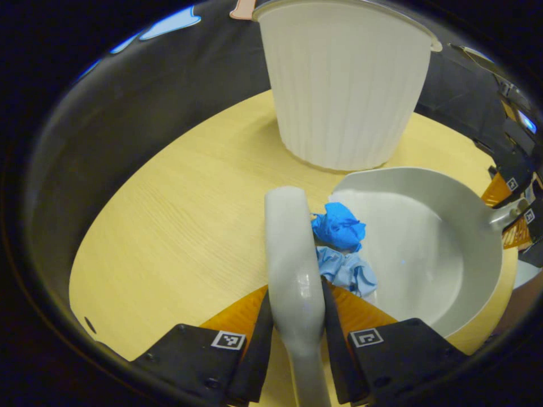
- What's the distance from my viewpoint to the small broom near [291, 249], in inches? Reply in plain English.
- The small broom near [291, 249] appears at a camera distance of 4.5 inches.
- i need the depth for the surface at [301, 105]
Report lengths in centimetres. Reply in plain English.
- The depth of the surface at [301, 105] is 16.2 centimetres.
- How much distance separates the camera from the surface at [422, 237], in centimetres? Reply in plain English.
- The distance from the camera to the surface at [422, 237] is 14.7 centimetres.
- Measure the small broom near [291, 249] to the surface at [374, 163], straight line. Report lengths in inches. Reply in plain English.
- Straight-line distance, the small broom near [291, 249] to the surface at [374, 163]: 6.9 inches.
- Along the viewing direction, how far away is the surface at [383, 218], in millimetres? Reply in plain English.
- The camera sees the surface at [383, 218] at a depth of 169 millimetres.
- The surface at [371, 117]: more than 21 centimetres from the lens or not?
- No
